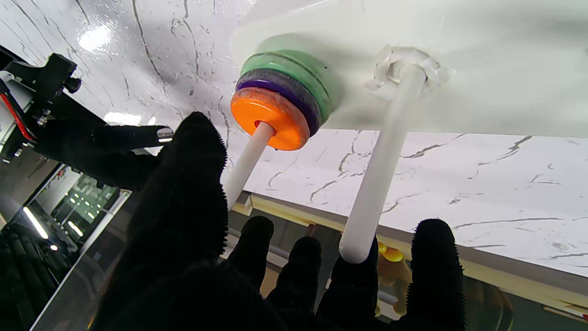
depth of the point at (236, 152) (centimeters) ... 43
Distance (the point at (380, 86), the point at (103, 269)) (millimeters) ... 1295
